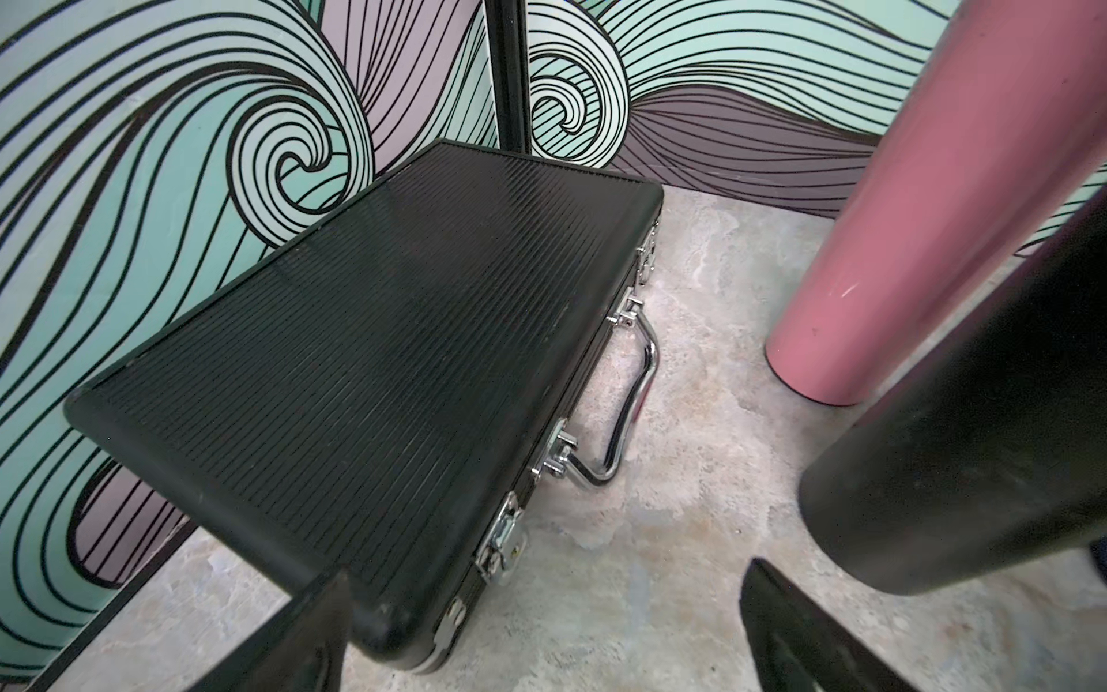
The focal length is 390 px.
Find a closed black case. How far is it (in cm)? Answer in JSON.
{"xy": [371, 360], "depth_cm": 19.0}
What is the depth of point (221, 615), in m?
0.18
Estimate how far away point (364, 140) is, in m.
0.30
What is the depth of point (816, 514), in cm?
18.9
